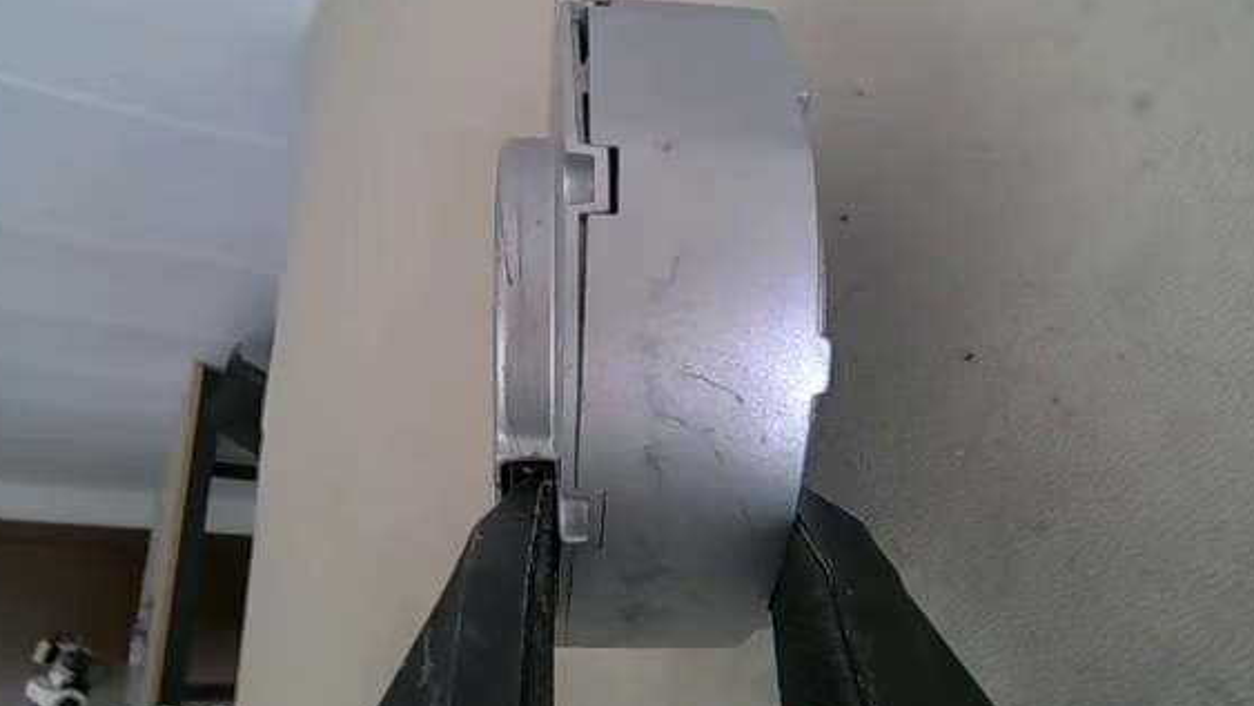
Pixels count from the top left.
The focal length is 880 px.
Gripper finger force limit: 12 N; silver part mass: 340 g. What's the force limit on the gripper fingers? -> 12 N
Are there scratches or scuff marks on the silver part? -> yes, several
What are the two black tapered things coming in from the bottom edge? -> gripper fingers
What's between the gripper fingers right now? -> a silver casing with rounded sides
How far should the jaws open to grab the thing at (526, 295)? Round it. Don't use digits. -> three centimetres
